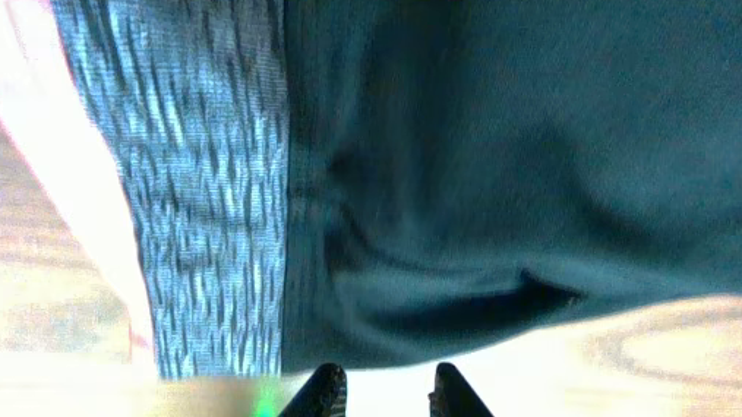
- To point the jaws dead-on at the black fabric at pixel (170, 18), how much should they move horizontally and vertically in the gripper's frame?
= Left by 3.6 centimeters and up by 6.7 centimeters.
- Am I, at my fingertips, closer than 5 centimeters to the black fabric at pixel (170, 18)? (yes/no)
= No.
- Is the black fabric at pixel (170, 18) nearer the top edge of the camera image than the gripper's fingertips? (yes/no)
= Yes.
